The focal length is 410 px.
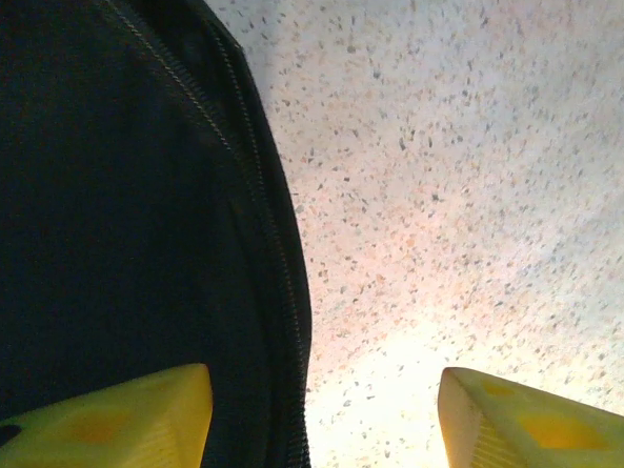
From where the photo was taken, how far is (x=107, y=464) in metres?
0.056

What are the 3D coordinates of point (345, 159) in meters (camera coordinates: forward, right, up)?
(0.196, 0.016, 0.036)

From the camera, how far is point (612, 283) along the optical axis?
240mm

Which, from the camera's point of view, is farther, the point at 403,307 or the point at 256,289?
the point at 403,307

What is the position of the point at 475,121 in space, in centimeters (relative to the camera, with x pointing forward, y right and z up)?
(21.7, 8.7, 6.0)

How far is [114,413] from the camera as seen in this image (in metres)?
0.071

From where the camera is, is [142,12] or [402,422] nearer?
[142,12]

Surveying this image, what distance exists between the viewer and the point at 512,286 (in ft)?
0.723

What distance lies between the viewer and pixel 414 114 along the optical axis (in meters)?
0.207

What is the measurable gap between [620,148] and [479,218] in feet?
0.367

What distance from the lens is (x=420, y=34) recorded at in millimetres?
209

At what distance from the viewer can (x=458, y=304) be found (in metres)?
0.211

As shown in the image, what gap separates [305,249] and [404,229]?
0.052 meters

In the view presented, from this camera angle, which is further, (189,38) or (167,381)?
(189,38)

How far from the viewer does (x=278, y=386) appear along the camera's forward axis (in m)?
0.108

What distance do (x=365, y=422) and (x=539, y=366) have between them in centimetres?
10.6

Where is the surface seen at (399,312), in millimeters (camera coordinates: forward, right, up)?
(202, 43, -39)

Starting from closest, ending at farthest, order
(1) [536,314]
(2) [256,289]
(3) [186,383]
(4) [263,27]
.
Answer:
(3) [186,383] < (2) [256,289] < (4) [263,27] < (1) [536,314]

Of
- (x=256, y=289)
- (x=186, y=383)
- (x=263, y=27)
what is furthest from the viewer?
(x=263, y=27)

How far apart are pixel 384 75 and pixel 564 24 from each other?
12.3 centimetres

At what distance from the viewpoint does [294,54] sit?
0.191 metres

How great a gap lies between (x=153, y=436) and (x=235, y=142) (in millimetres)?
76
